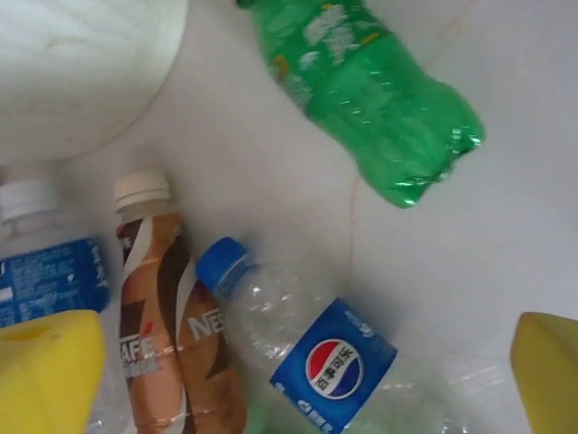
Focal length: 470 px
### From the Pepsi bottle @ column 330, row 364, which vertical direction in the image leads to the green bottle @ column 357, row 90? Say up or down.
Up

### which way do i move the gripper sideways to get away from the green bottle @ column 357, row 90?
Left

### Lateral avoidance of the Pepsi bottle @ column 330, row 364: which direction should the gripper move?
Left

